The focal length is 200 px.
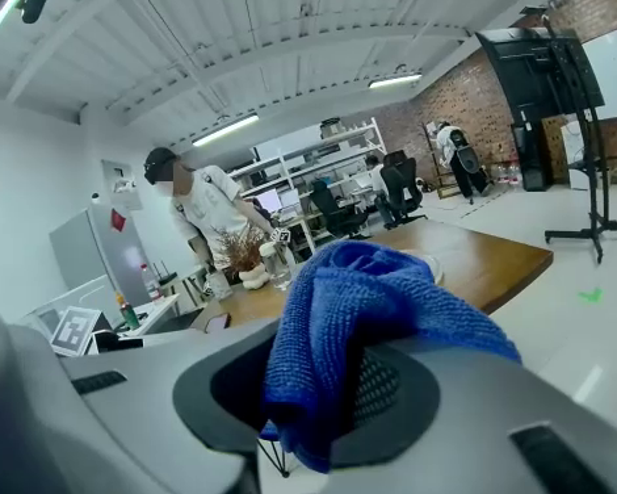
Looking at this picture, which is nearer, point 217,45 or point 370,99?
point 217,45

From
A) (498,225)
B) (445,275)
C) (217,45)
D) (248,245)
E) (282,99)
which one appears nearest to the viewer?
(445,275)

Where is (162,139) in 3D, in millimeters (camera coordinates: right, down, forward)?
(-2651, -1822, 2754)

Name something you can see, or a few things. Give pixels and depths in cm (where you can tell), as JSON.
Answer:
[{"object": "cloth", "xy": [349, 329]}, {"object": "person", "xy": [201, 208], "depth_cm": 97.8}]

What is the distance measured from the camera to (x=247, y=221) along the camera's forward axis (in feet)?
3.564

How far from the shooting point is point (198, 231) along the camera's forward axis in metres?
1.074

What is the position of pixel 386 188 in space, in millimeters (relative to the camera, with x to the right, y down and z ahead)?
(1097, -801, 2566)

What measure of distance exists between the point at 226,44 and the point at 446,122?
12.275ft

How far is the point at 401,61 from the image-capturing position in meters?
2.602

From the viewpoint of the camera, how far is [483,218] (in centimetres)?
203.7

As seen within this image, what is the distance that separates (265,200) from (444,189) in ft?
11.879

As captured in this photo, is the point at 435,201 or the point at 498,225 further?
the point at 435,201

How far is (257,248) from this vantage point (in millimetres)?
751

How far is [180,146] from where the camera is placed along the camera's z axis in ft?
10.470

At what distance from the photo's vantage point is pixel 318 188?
283.2 centimetres

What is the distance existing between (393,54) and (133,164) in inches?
176.38

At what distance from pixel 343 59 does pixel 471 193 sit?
10.441ft

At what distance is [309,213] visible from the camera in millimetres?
3603
